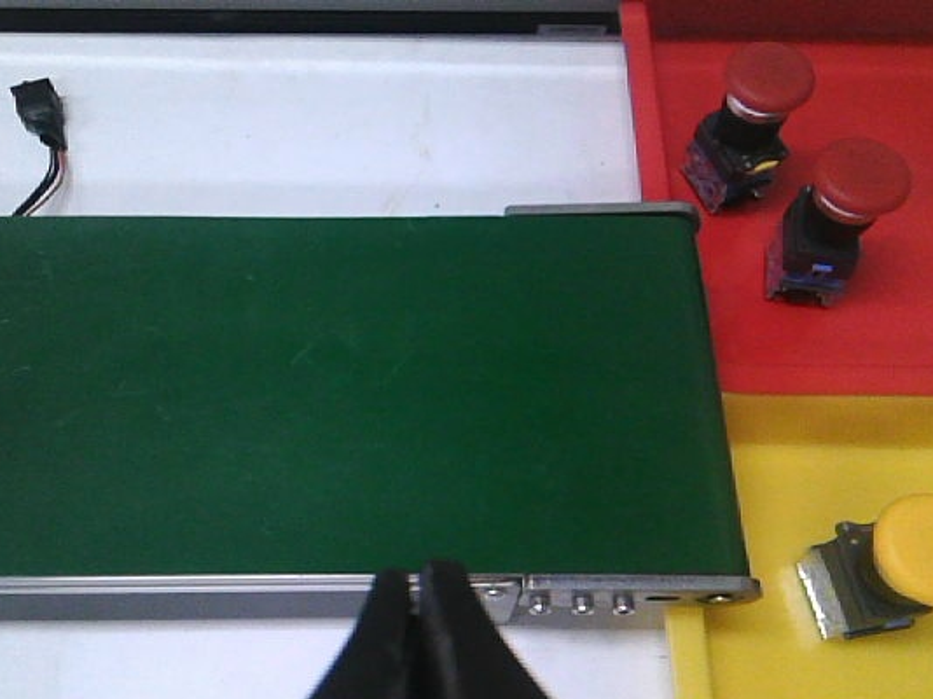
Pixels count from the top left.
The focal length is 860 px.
To grab the yellow button at column 900, row 560, should the operator jog the gripper to the right or left, as seen in the camera image? Answer: right
If arms enter from the left and right edges of the photo and the nearer arm always does the grasp, should the right arm take the red tray at column 891, row 297? Answer: yes
After a quarter turn to the right, which edge would the yellow button at column 900, row 560 be closer to, the top or bottom? Answer: bottom
